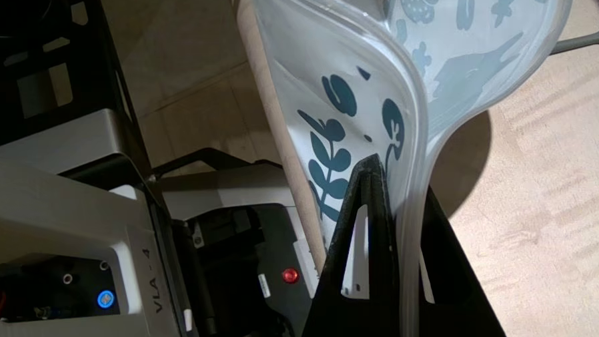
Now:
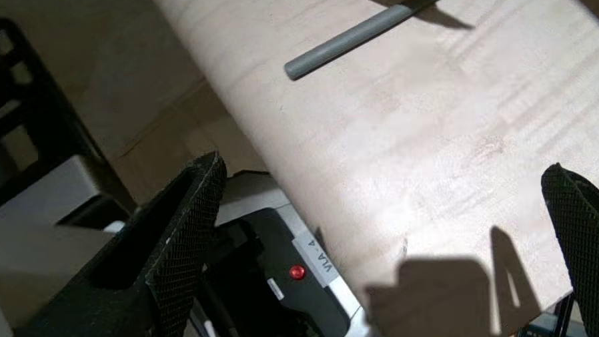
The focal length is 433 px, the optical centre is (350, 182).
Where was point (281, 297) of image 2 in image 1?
[267, 295]
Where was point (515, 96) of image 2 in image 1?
[567, 188]
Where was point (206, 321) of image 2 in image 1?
[186, 309]
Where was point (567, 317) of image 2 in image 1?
out of view
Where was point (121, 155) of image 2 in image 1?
[154, 109]
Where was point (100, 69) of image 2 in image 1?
[158, 22]
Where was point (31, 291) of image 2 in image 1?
[21, 241]
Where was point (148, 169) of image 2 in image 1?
[175, 130]
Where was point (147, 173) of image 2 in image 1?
[174, 133]
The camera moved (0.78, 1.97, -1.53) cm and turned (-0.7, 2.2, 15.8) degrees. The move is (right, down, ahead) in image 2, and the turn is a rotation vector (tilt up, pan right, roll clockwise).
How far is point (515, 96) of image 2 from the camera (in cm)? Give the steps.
In image 1: (567, 188)
Lens distortion: small
Without the rotation = (567, 188) rotated by (0.7, -2.2, -15.8) degrees = (540, 127)
Disparity in y = 127 - 96 = 31 px
Pixels from centre = 127 - 182 = -55 px
Depth = (focal length * move down - pixels from centre * move ahead) / disparity = (433 * 1.97 - (-55) * (-1.53)) / 31 = (853.01 - 84.15) / 31 = 768.86 / 31 = 24.8 cm
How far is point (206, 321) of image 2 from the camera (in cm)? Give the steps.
In image 1: (186, 309)
Lens distortion: small
Without the rotation = (186, 309) rotated by (0.7, -2.2, -15.8) degrees = (208, 347)
Disparity in y = 347 - 321 = 26 px
Pixels from centre = 347 - 182 = 165 px
Depth = (focal length * move down - pixels from centre * move ahead) / disparity = (433 * 1.97 - 165 * (-1.53)) / 26 = (853.01 - (-252.45)) / 26 = 1105.46 / 26 = 42.5 cm
